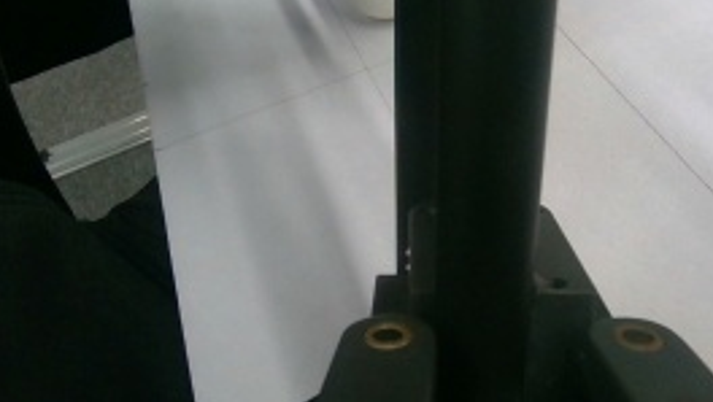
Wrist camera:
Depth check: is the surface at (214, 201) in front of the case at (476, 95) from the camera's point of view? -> no
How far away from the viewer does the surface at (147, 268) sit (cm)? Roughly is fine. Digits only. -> 28
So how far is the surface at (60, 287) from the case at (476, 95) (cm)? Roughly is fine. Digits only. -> 23
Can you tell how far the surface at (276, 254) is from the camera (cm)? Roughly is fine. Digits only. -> 24
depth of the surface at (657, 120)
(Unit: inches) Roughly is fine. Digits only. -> 9
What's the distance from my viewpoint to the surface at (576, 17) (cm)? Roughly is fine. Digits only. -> 28
